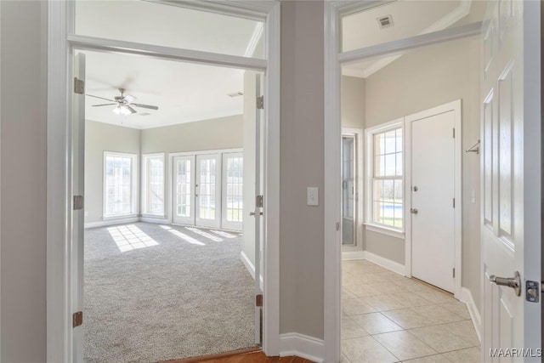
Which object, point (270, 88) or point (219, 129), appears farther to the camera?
point (219, 129)

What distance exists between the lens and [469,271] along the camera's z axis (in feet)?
9.55

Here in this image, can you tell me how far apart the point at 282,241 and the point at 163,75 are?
12.9 ft

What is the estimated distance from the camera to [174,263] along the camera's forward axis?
434 centimetres

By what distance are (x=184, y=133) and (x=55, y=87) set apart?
6.47 metres

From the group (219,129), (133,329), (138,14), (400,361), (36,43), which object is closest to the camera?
(36,43)

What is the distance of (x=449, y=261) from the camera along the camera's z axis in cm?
321

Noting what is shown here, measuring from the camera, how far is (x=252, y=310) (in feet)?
9.09

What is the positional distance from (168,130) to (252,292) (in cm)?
630

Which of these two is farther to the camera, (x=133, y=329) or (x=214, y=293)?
(x=214, y=293)

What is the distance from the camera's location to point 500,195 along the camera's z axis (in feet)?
3.68

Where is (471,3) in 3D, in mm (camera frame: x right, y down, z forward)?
(1884, -1679, 2707)

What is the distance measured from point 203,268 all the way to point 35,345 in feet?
8.32

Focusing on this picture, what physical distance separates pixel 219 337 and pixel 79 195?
1.48m

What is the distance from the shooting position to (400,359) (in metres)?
2.03

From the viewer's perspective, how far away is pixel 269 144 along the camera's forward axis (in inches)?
79.7

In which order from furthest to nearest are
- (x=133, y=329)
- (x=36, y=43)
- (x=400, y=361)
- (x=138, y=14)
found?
(x=138, y=14)
(x=133, y=329)
(x=400, y=361)
(x=36, y=43)

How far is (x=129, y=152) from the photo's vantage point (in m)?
8.39

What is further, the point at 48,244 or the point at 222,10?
the point at 222,10

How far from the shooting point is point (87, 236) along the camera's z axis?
6.26 meters

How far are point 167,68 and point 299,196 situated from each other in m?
3.54

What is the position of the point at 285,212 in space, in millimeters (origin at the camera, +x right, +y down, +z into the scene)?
(95, 226, 2057)

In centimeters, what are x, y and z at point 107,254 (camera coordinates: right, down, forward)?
(-278, 124, 484)
